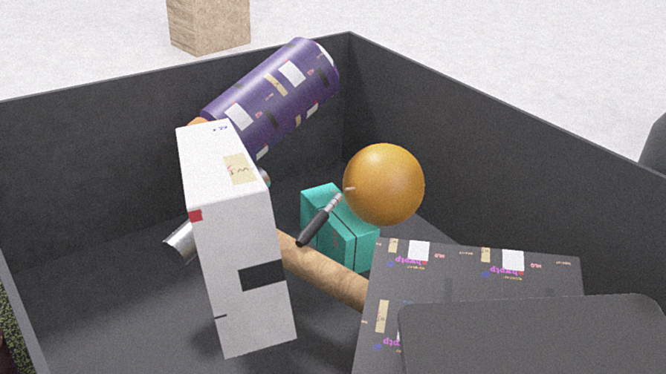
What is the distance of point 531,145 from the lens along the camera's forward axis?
48.2 cm

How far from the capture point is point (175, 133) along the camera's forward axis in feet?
1.83

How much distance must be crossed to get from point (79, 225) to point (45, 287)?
0.211 feet

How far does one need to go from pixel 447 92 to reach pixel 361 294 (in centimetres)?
22.5

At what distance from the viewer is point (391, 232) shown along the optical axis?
60.4 cm

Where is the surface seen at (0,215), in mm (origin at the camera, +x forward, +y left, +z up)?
(493, 289, -25)

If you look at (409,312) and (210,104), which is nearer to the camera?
(409,312)

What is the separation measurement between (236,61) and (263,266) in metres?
0.32

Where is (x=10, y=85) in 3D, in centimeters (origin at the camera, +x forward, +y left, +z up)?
(251.7, 143.6, 45.1)

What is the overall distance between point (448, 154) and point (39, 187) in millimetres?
382

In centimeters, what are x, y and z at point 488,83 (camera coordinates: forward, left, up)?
(278.9, -76.7, 51.1)

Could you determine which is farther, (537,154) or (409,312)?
(537,154)

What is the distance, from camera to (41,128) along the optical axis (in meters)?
0.48

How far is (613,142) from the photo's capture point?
232.2cm

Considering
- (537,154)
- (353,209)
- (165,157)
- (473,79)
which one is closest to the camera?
(537,154)

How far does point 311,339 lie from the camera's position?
47.7 centimetres

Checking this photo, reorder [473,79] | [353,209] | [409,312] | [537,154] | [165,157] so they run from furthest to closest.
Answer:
[473,79], [165,157], [353,209], [537,154], [409,312]

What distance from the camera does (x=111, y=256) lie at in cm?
55.3

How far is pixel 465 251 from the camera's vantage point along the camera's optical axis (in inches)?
16.04

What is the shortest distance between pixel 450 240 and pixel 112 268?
34.0 cm

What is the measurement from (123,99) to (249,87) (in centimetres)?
11.8

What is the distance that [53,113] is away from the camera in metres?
0.48

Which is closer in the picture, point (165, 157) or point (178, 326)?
point (178, 326)
